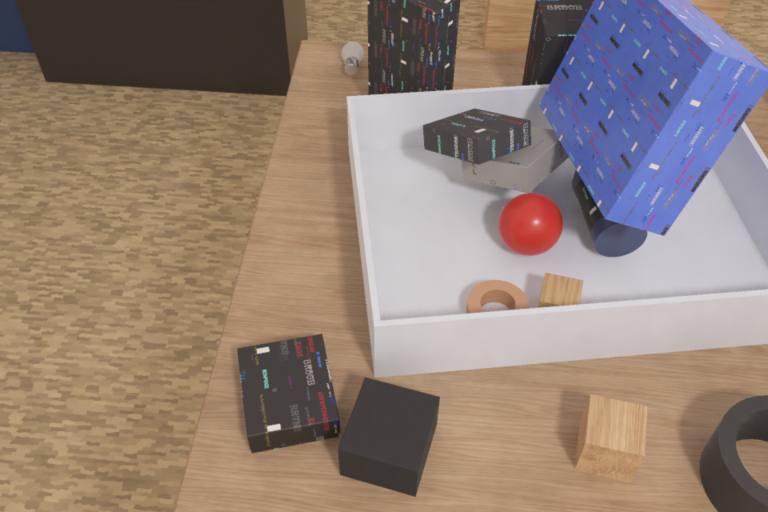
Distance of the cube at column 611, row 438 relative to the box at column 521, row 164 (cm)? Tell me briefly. Around 27.4 centimetres, point to point.
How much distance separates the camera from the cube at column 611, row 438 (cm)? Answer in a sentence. The cube at column 611, row 438 sits about 61.2 centimetres away.
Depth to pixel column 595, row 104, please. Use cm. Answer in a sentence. It's 72.4 centimetres away.
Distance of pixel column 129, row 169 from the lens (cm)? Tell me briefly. Maybe 226.3 centimetres.
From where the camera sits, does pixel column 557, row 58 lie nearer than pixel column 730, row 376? nope
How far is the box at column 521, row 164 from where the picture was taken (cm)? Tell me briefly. Looks like 75.9 centimetres.
